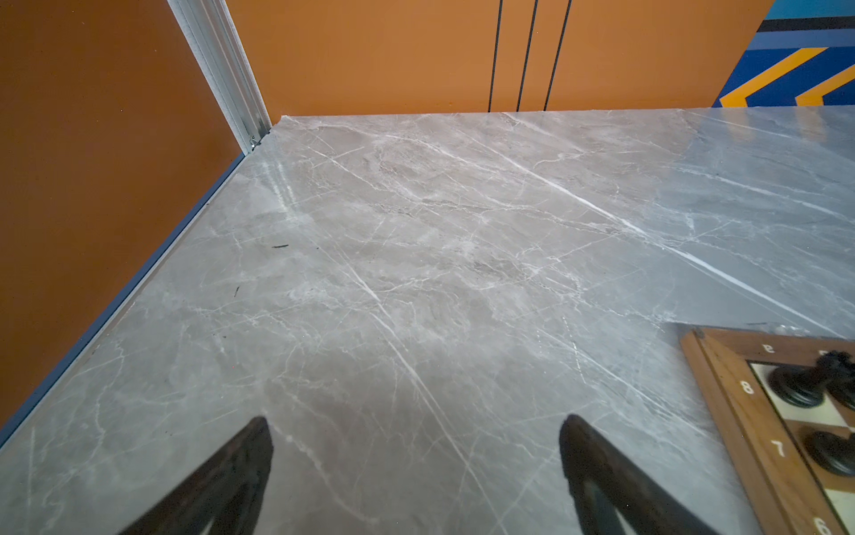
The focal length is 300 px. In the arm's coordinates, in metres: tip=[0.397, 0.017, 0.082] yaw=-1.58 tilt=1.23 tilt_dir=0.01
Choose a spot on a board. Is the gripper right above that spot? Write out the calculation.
Board: at (722, 355)
Going straight down, the gripper lands at: (421, 483)
Offset right in the image ≈ 0.162 m
Offset up in the image ≈ 0.046 m
Image right, in the arm's axes = (cos(yaw), sin(yaw)) = (cos(-1.58), sin(-1.58)) = (-0.009, -1.000)
Image up, in the arm's axes = (-sin(yaw), cos(yaw)) = (1.000, -0.009)
Move = offset right × image right + offset up × image up = 0.162 × (-0.009, -1.000) + 0.046 × (1.000, -0.009) = (0.045, -0.162) m
Goal = tip + move = (0.397, 0.017) + (0.045, -0.162) = (0.442, -0.145) m
Distance to move = √(0.045² + (-0.162)²) = 0.168 m
Lined up (within 0.02 m)? 0.168 ≥ 0.02, so no
